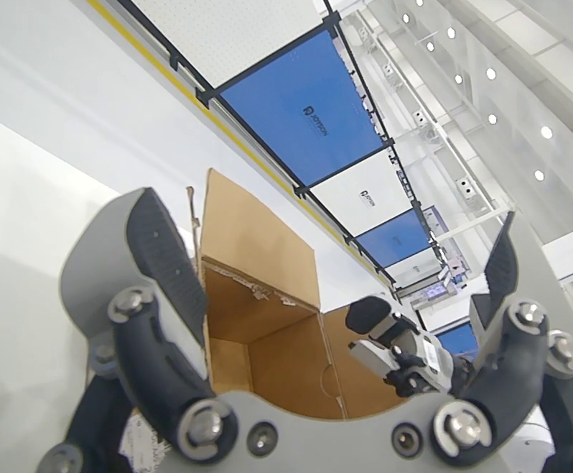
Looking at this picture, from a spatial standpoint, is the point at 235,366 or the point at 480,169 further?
the point at 480,169

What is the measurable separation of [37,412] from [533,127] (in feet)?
22.698

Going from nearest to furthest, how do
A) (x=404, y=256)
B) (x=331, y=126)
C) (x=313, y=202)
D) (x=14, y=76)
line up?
(x=14, y=76), (x=331, y=126), (x=313, y=202), (x=404, y=256)

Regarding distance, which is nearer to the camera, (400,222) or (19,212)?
(19,212)

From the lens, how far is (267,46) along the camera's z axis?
2.310 metres

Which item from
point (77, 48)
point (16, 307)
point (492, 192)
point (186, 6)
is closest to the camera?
point (16, 307)

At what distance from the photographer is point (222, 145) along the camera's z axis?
2.548 meters

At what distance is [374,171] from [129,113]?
2.483 m

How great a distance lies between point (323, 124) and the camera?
2.954 metres

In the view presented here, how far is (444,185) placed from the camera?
21.595ft

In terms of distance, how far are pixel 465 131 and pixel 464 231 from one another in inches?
84.82

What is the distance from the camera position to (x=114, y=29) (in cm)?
192.3

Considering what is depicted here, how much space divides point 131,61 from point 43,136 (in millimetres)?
915

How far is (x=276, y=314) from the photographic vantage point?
59.1 centimetres

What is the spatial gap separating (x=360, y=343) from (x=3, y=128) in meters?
0.485

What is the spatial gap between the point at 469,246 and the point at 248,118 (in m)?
5.242

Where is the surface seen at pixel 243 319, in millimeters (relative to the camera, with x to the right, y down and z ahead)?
(-66, 131, 576)

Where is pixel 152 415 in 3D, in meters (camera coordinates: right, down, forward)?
(-0.025, 0.034, 0.071)

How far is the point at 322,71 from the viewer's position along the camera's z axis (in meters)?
2.522

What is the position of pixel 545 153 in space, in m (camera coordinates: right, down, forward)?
(4.397, -1.382, 5.160)

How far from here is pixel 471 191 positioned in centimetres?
645.3

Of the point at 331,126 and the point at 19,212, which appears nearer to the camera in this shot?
the point at 19,212

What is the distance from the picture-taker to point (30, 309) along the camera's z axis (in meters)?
0.385
